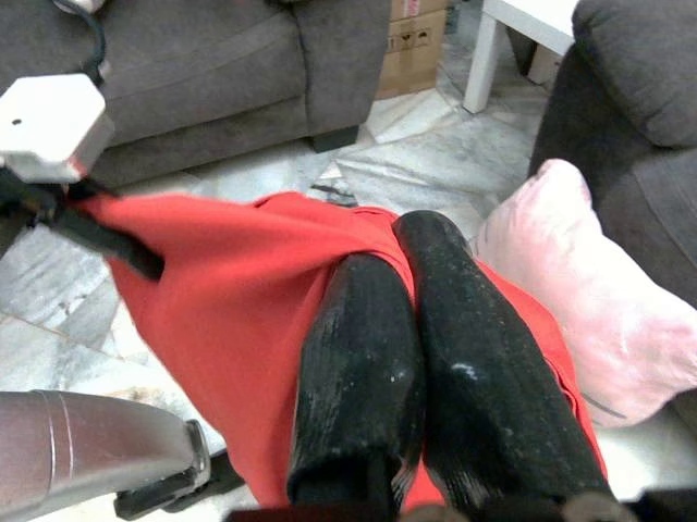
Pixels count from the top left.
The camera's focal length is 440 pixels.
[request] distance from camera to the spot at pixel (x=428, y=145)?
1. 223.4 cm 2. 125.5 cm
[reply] 2
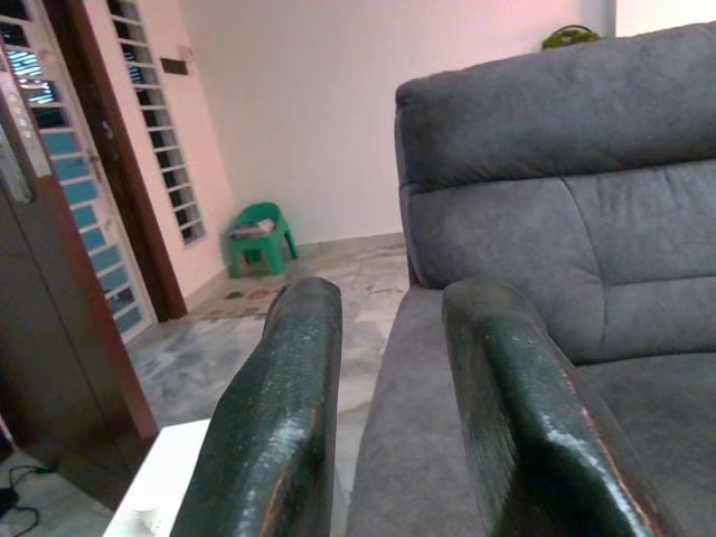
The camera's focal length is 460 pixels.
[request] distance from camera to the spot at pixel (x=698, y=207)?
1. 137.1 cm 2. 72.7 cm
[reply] 2
